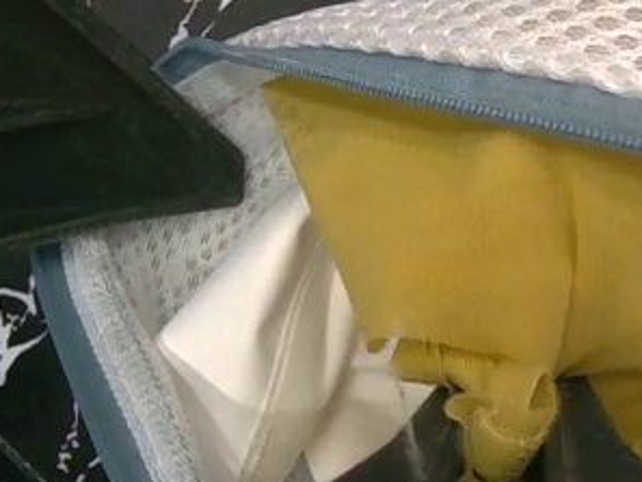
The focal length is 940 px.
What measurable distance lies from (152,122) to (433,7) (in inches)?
2.89

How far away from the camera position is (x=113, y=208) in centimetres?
20.2

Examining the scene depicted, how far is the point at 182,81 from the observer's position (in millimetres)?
209

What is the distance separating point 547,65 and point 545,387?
46mm

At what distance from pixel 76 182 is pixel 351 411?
0.227ft

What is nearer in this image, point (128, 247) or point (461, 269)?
point (461, 269)

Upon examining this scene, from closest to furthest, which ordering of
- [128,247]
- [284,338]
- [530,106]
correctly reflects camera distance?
[530,106] < [284,338] < [128,247]

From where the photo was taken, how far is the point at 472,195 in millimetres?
134

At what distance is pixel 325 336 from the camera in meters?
0.180

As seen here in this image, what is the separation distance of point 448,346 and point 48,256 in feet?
0.328

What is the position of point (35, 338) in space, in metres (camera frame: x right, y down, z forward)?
(-0.079, 0.029, 0.297)

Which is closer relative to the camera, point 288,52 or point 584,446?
point 584,446

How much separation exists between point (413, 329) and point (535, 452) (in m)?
0.026

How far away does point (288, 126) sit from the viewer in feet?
0.514

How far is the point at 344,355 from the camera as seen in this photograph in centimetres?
18.0

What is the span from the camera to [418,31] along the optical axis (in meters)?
0.143

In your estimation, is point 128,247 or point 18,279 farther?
point 18,279

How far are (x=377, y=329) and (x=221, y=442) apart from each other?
0.060 m

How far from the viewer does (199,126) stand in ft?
0.679

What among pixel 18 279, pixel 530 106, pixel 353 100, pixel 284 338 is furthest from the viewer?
pixel 18 279

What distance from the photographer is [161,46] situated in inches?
11.56

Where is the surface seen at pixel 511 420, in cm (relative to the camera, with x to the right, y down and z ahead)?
(2.4, 2.3, 11.7)

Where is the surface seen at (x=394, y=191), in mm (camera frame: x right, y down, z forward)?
(11, -7, 141)
